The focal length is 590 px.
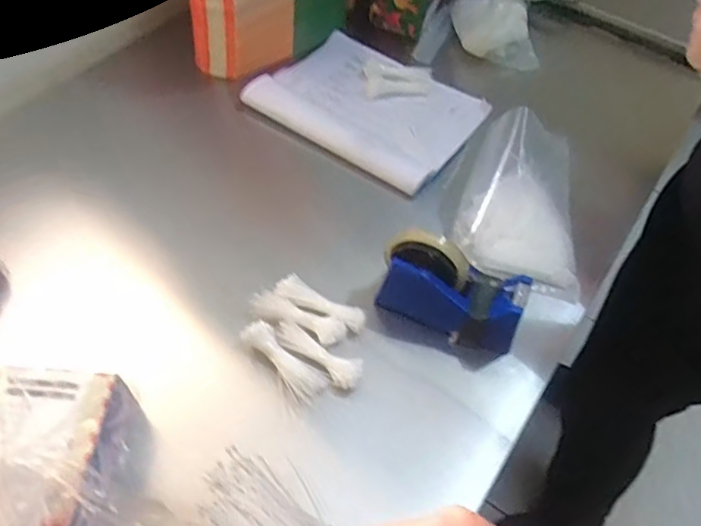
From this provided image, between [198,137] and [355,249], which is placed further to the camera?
[355,249]

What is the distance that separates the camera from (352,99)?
0.875m

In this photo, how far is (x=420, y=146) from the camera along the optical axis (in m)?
0.813

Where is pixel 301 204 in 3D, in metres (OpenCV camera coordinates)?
(-0.111, -0.132, 1.324)

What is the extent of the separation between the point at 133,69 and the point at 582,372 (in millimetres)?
985

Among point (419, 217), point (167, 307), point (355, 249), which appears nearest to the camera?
point (419, 217)

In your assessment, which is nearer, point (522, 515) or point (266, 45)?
point (266, 45)

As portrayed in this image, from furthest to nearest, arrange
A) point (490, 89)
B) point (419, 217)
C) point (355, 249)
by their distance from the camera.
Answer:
1. point (355, 249)
2. point (490, 89)
3. point (419, 217)

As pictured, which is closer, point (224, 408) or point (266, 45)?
point (266, 45)

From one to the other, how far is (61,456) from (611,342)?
90.9 cm

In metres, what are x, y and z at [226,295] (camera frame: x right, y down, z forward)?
(-0.269, 0.072, 1.283)

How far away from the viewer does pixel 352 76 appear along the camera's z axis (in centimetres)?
90.7

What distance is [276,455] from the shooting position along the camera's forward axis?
1.257m

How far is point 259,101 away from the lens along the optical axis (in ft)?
2.801

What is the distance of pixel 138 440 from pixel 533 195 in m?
0.518

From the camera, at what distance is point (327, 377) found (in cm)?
61.3

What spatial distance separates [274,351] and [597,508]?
0.883 metres

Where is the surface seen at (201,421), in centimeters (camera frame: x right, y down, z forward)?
(-30.7, 32.5, 120.9)

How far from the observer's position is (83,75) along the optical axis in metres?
0.985

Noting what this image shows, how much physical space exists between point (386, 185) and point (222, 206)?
56.4cm

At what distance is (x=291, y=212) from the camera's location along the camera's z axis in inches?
52.00

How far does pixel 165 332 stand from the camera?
1.207m

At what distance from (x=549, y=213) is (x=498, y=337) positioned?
18.0cm
